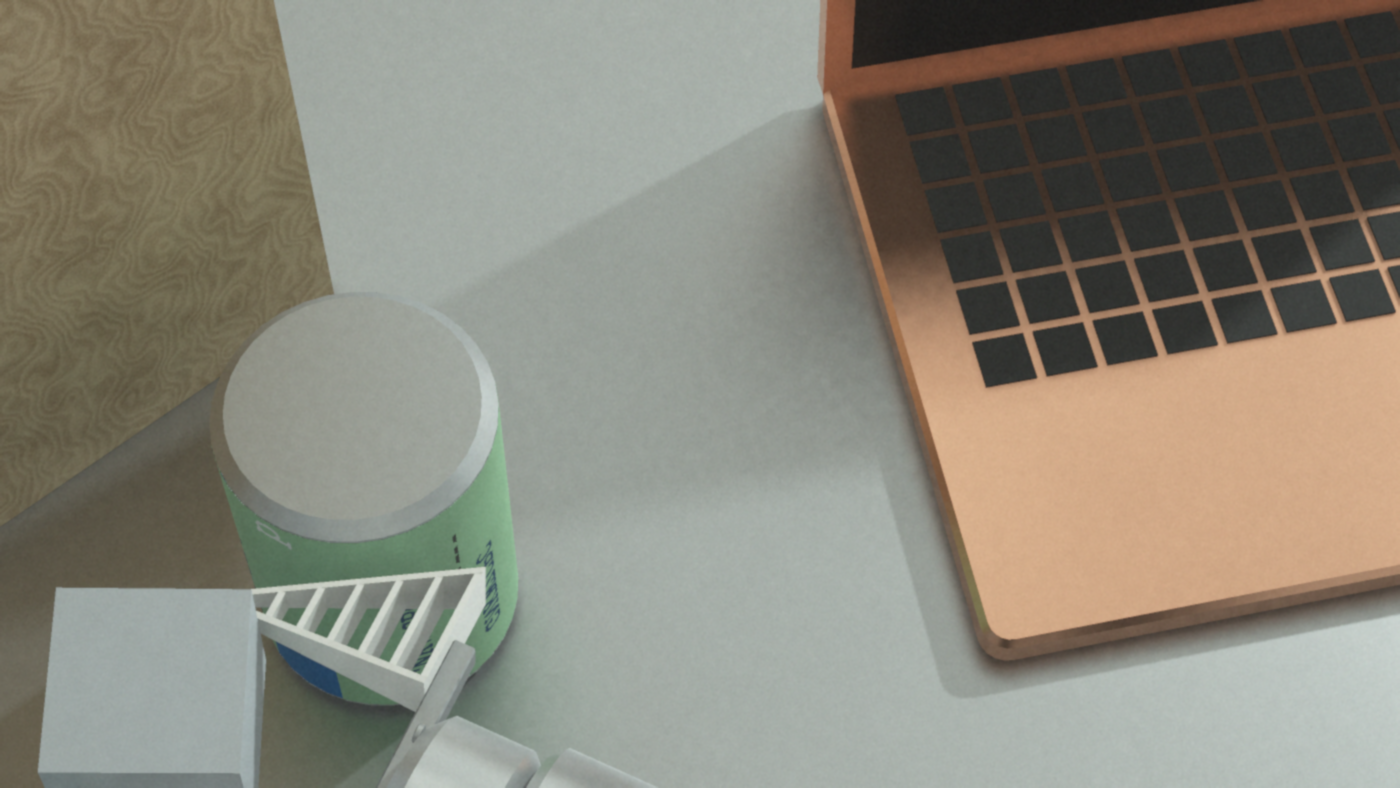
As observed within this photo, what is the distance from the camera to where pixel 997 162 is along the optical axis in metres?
0.829

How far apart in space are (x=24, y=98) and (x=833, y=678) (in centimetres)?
27.8

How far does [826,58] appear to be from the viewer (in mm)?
832

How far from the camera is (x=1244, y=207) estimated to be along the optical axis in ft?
2.693

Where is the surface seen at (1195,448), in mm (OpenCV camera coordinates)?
(147, 16, 778)

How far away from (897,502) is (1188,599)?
0.090m

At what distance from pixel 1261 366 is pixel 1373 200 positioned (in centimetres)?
7.3

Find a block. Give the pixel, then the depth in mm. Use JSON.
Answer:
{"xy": [153, 689], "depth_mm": 601}

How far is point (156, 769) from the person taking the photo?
1.944 ft

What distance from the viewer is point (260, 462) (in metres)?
0.661

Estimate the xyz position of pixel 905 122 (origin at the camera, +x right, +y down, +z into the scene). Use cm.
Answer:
(6.6, -8.7, 83.6)

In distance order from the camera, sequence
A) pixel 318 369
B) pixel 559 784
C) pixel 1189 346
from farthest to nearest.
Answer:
pixel 1189 346 → pixel 318 369 → pixel 559 784

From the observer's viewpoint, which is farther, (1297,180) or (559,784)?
(1297,180)

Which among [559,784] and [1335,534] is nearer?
[559,784]

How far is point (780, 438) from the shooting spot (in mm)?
792

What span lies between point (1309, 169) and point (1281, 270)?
0.135 feet

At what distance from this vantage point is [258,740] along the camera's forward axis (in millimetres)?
637

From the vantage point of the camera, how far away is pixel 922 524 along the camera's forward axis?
30.63 inches
